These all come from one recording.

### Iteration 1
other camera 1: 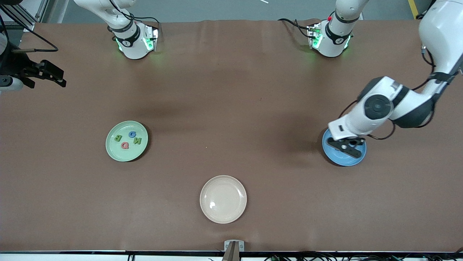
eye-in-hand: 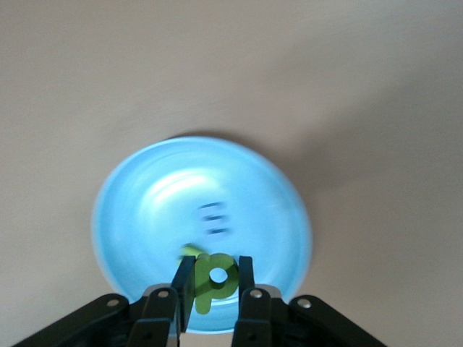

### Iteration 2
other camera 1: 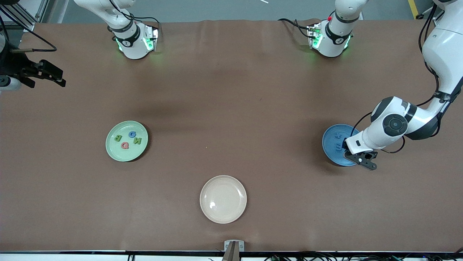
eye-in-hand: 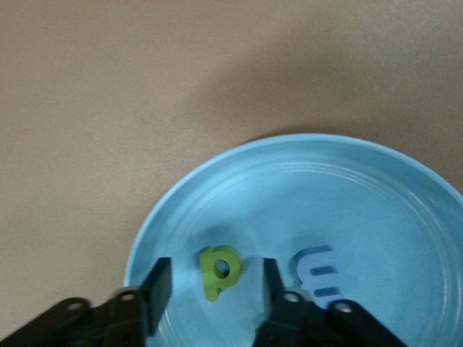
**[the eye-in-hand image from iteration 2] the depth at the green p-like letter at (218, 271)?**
0.170 m

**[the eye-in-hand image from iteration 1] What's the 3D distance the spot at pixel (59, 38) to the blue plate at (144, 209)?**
0.174 m

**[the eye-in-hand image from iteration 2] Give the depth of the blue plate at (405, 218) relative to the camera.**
0.153 m

